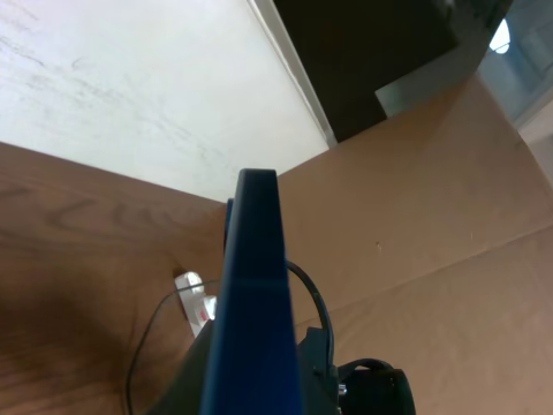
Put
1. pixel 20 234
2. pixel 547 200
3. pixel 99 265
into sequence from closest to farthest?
pixel 20 234, pixel 99 265, pixel 547 200

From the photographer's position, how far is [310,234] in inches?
41.43

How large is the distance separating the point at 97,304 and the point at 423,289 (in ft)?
2.493

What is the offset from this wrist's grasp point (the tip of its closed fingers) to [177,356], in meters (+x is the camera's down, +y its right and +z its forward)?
(0.214, -0.156, 0.515)

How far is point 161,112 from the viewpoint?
55.9 cm

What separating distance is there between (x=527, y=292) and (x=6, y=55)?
1.044 m

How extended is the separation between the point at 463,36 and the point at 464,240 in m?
0.469

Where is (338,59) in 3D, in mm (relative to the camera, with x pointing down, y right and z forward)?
(-278, 114, 712)

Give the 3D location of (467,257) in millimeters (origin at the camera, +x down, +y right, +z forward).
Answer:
(120, 454, 927)

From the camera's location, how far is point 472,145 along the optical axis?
0.949 meters

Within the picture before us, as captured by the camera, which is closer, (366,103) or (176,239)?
(176,239)

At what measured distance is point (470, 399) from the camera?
0.883m

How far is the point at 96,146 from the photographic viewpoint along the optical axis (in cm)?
56.8

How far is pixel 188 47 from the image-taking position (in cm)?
45.4

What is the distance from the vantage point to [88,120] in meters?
0.498

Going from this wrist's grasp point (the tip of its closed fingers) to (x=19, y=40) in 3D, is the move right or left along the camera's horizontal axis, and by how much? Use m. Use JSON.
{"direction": "left", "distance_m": 0.241}

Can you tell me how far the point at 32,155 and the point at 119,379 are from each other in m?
0.330

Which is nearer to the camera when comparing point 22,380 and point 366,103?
point 22,380

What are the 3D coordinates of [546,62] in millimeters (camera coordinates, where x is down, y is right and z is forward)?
(-1078, 2006, 2918)

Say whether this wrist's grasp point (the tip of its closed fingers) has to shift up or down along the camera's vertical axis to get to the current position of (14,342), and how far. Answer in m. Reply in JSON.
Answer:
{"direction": "down", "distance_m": 0.106}

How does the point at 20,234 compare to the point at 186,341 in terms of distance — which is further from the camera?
the point at 186,341

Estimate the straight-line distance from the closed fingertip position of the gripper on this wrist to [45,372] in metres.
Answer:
0.400

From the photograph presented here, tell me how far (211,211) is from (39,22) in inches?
28.70

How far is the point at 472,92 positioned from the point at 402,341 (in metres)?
0.644

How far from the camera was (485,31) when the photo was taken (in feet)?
2.922

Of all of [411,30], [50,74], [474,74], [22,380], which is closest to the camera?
[22,380]

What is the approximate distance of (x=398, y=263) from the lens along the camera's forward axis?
97.3 centimetres
